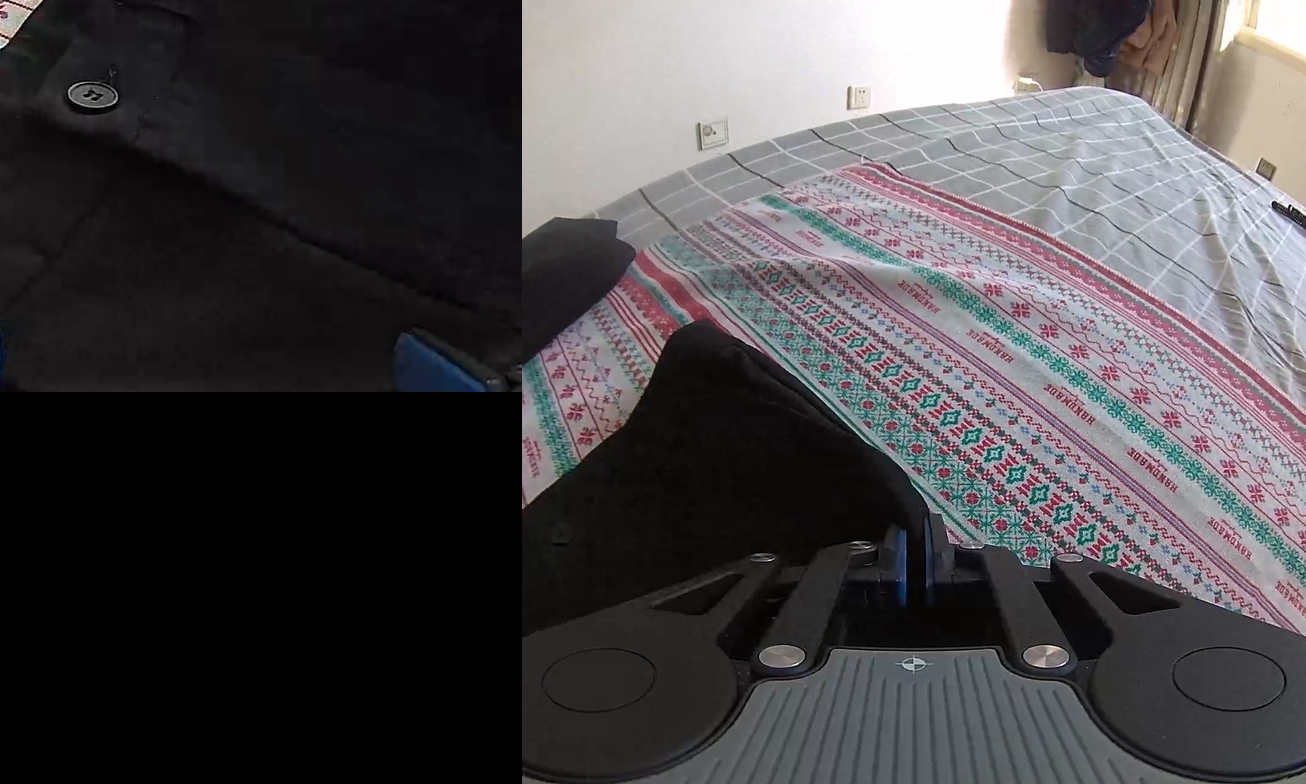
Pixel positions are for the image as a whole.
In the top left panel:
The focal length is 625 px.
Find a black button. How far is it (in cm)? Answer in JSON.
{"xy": [91, 95], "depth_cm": 20.7}
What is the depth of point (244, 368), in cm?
16.3
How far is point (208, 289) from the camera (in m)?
0.176
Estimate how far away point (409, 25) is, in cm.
22.8
